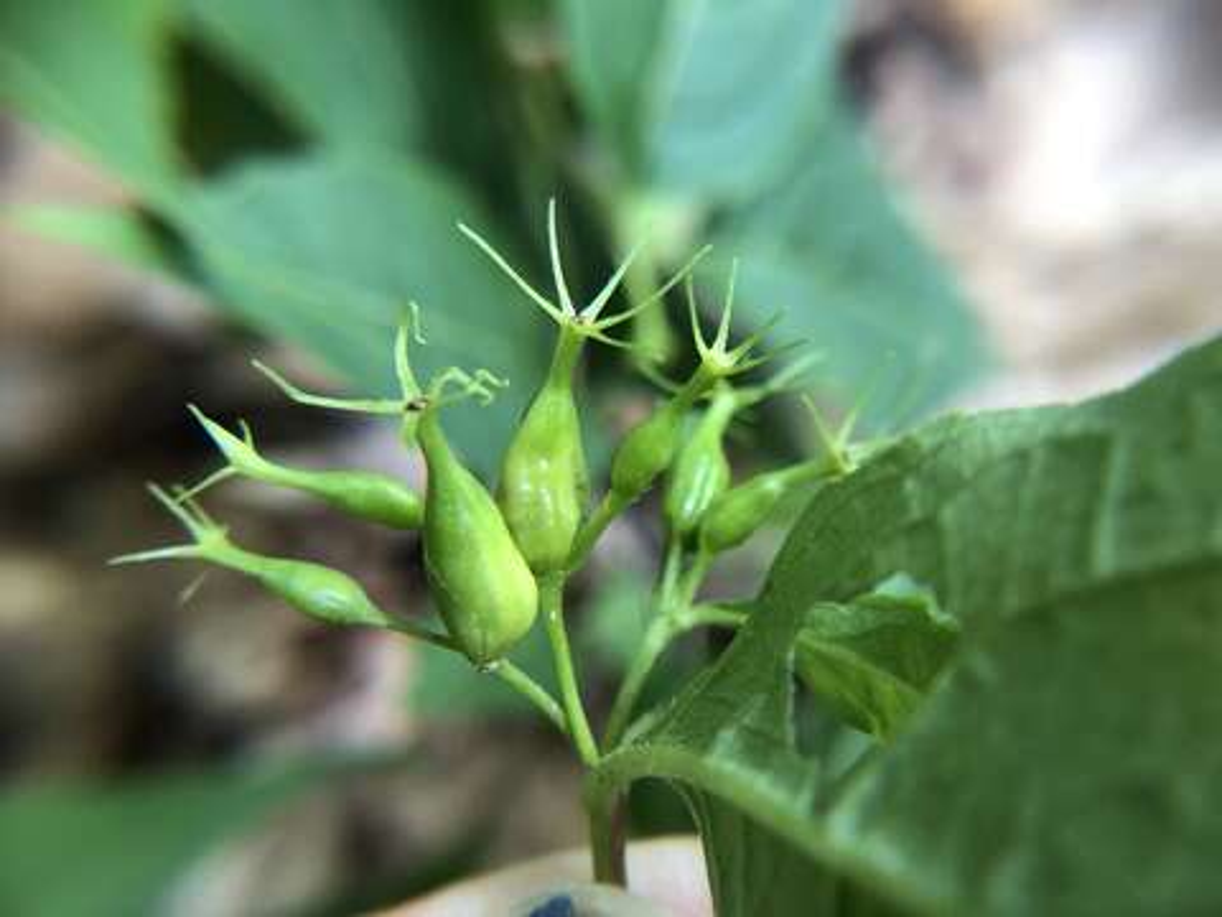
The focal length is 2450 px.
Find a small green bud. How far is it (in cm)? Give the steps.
Position in the image: (548, 469)
Edges: (535, 571), (561, 329)
Span in pixels = sqrt((561 - 535)^2 + (571 - 329)^2) = 243 px
Actual span ≈ 1.1 cm
Depth = focal length * actual span / span in pixels = 2450 * 1.1 / 243 = 11.1 cm
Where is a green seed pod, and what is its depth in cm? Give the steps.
Position in the image: (472, 556)
Edges: (426, 408), (502, 655)
Span in pixels = sqrt((502 - 426)^2 + (655 - 408)^2) = 258 px
Actual span ≈ 1.1 cm
Depth = focal length * actual span / span in pixels = 2450 * 1.1 / 258 = 10.4 cm
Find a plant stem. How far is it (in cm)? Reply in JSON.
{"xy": [566, 668], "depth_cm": 10.9}
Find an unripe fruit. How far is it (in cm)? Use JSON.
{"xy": [309, 587], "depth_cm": 11.1}
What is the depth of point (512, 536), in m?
0.110
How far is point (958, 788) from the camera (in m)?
0.093
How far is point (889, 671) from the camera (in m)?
0.108
